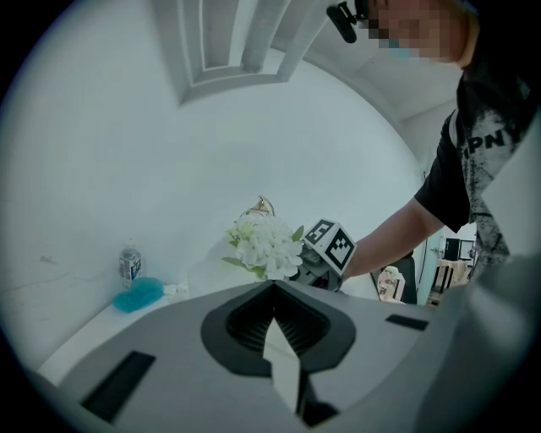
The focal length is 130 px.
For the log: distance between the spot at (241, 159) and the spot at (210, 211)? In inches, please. 9.1 in
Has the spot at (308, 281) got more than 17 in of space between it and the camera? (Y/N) N
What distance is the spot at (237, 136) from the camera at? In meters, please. 0.439 m
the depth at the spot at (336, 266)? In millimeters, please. 192 mm
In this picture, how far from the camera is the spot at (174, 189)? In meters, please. 0.412 m
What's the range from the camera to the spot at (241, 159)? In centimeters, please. 45.9 cm
